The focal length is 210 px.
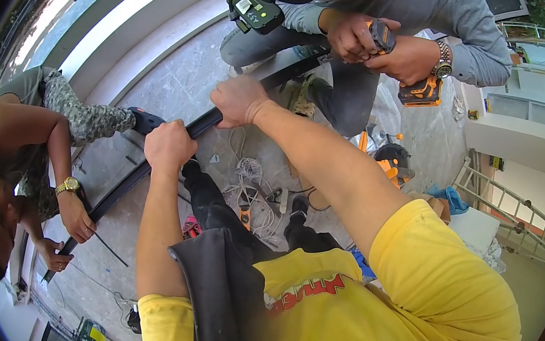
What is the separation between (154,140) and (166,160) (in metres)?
0.050

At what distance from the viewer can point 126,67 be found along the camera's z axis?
28.91 inches

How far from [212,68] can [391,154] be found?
0.980 meters

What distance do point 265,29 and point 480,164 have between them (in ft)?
9.994

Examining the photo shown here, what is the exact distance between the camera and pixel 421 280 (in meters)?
0.129

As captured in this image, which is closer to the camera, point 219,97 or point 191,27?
point 219,97

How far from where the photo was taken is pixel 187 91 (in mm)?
917

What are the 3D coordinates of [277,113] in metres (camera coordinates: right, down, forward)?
(0.008, -0.098, 0.352)

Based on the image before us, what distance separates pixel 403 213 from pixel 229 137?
37.06 inches

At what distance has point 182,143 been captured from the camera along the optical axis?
0.361m

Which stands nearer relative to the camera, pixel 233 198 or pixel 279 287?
pixel 279 287

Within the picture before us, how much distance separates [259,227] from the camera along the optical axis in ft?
3.806

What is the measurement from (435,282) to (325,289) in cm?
19.5

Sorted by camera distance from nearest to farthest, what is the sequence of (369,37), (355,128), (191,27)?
(369,37) < (355,128) < (191,27)

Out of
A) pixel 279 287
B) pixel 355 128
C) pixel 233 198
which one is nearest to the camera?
pixel 279 287

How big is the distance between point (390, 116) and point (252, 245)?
1.238m

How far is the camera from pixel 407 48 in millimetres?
253

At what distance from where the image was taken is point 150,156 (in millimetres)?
347

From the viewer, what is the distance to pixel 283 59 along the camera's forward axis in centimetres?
98.4

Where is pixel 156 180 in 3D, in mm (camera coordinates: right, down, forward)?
(-201, 16, 319)

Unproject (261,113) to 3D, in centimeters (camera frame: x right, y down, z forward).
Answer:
(-2.2, -10.4, 37.5)

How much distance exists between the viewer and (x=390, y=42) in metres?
0.260

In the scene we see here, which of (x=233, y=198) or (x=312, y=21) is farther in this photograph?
(x=233, y=198)
